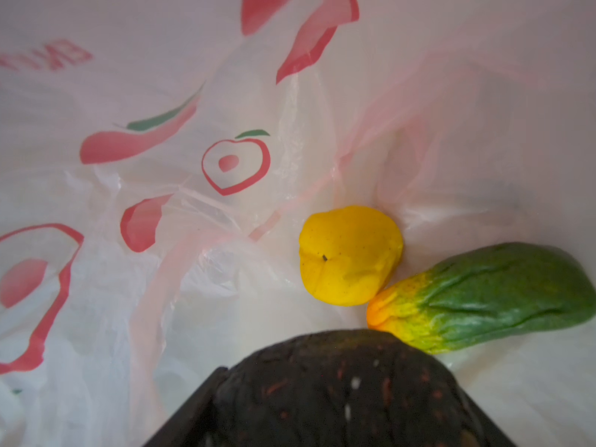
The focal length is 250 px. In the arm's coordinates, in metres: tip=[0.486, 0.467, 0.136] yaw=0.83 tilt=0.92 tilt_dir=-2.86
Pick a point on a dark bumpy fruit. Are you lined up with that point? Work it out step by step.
Dark bumpy fruit: pixel (337, 379)
Going straight down, the gripper lands at: (430, 322)
Error right in the image ~ 0.020 m (as if seen from straight overhead; perspective puts the point's pixel left of the landing spot)
Error up in the image ~ 0.013 m (as if seen from straight overhead; perspective puts the point's pixel below the landing spot)
Image right, in the arm's axes = (cos(yaw), sin(yaw)) = (cos(0.83), sin(0.83)) = (0.675, 0.738)
Image up, in the arm's axes = (-sin(yaw), cos(yaw)) = (-0.738, 0.675)
Move = error right * image right + error up * image up = 0.020 * (0.675, 0.738) + 0.013 * (-0.738, 0.675) = (0.004, 0.024) m
Goal = tip + move = (0.486, 0.467) + (0.004, 0.024) = (0.490, 0.491) m
Distance to move = sqrt(0.004**2 + 0.024**2) = 0.024 m
Lined up (within 0.02 m)? 0.024 >= 0.02, so no
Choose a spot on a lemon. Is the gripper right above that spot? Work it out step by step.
Lemon: pixel (349, 255)
Going straight down, the gripper lands at: (430, 322)
Error right in the image ~ -0.052 m
Error up in the image ~ 0.033 m
Image right, in the arm's axes = (cos(yaw), sin(yaw)) = (cos(0.83), sin(0.83)) = (0.675, 0.738)
Image up, in the arm's axes = (-sin(yaw), cos(yaw)) = (-0.738, 0.675)
Move = error right * image right + error up * image up = -0.052 * (0.675, 0.738) + 0.033 * (-0.738, 0.675) = (-0.059, -0.016) m
Goal = tip + move = (0.486, 0.467) + (-0.059, -0.016) = (0.427, 0.451) m
Distance to move = sqrt((-0.059)**2 + (-0.016)**2) = 0.061 m
Lined up (within 0.02 m)? 0.061 >= 0.02, so no
